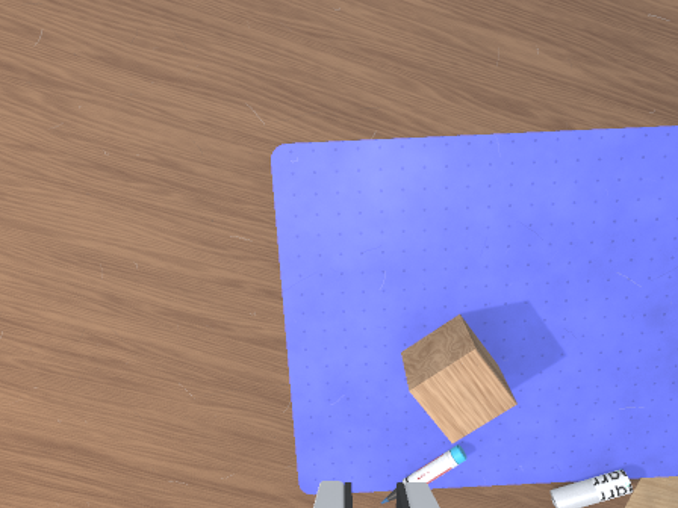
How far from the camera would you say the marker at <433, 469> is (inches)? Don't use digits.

twenty-one inches

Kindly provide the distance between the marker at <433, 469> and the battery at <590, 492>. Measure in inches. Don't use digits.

six inches

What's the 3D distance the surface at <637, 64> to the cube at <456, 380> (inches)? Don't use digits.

eleven inches

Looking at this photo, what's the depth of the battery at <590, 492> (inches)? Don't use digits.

twenty-one inches

